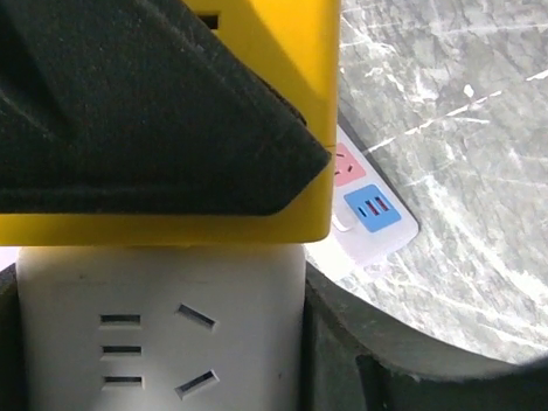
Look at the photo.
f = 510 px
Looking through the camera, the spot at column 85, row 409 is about 0.094 m away.
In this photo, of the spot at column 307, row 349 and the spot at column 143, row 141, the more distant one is the spot at column 307, row 349.
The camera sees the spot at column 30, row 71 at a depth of 0.060 m.
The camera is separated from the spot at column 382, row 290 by 0.452 m.
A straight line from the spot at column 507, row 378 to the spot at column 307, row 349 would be 0.065 m long.
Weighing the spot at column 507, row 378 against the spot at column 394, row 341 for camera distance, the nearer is the spot at column 507, row 378.
